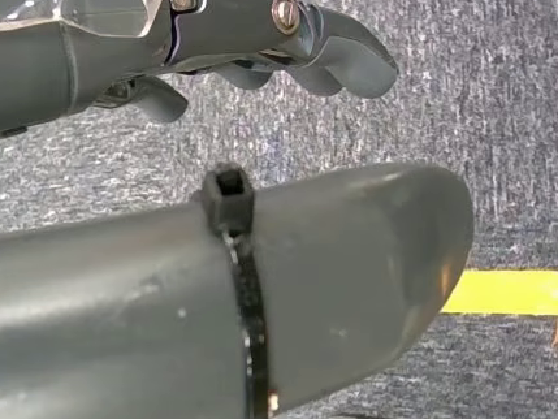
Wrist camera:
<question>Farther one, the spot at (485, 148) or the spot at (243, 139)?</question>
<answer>the spot at (243, 139)</answer>
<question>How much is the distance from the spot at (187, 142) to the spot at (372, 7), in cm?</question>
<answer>29.7 centimeters</answer>
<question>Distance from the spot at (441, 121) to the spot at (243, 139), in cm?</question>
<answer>25.0 centimeters</answer>
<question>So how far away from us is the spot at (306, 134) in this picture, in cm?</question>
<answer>70.2 centimeters</answer>
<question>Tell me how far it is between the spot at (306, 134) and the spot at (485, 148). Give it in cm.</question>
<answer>21.0 centimeters</answer>
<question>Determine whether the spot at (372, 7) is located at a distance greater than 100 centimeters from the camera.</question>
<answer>no</answer>
